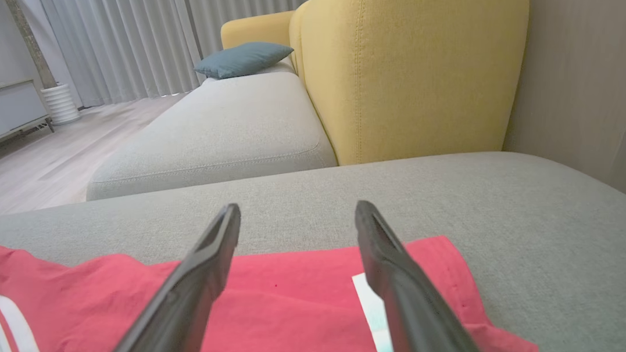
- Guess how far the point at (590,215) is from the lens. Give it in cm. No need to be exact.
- approximately 28 cm
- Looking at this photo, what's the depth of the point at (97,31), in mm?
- approximately 3121 mm
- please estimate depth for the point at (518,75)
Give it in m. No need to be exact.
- approximately 0.51 m
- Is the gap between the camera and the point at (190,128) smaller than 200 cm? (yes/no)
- yes
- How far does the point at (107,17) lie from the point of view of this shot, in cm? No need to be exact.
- approximately 308 cm
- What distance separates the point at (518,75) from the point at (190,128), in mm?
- approximately 686 mm
